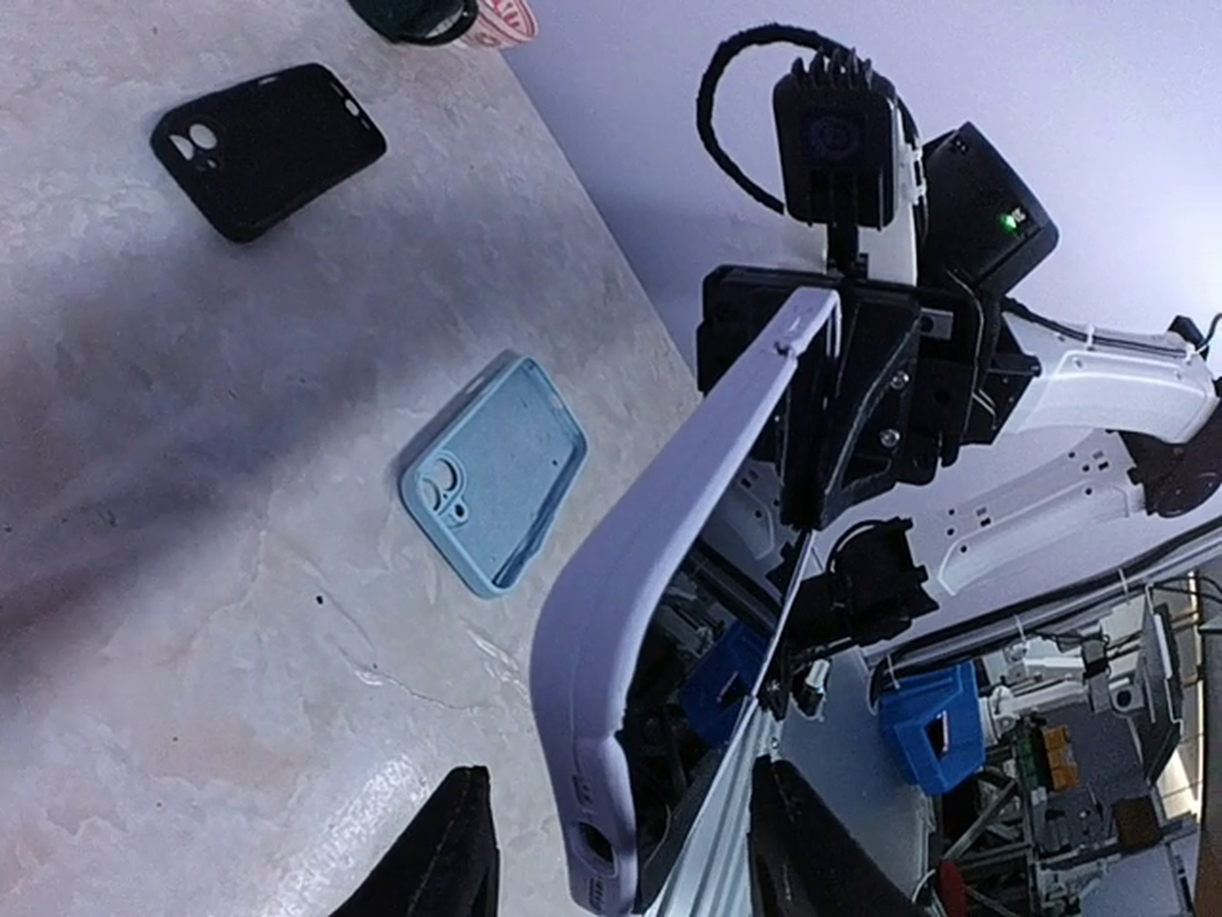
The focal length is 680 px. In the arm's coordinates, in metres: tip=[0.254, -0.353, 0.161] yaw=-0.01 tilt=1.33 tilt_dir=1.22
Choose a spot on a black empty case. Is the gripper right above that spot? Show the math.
Black empty case: at (270, 144)
Spot straight below the gripper: (222, 821)
Offset right in the picture: about -0.095 m (measured in the arm's xy plane; from this camera angle, the point appears right of the landing spot)
Offset up in the picture: about 0.283 m
Picture right, in the arm's axes = (cos(yaw), sin(yaw)) = (cos(-0.01), sin(-0.01)) = (1.000, -0.010)
Picture up, in the arm's axes = (-sin(yaw), cos(yaw)) = (0.010, 1.000)
Move = offset right * picture right + offset up * picture up = -0.095 * (1.000, -0.010) + 0.283 * (0.010, 1.000) = (-0.092, 0.284) m
New position = tip + move = (0.254, -0.353) + (-0.092, 0.284) = (0.162, -0.069) m
Distance to move = sqrt((-0.092)^2 + 0.284^2) = 0.299 m
Lined up (within 0.02 m)? 0.299 >= 0.02, so no
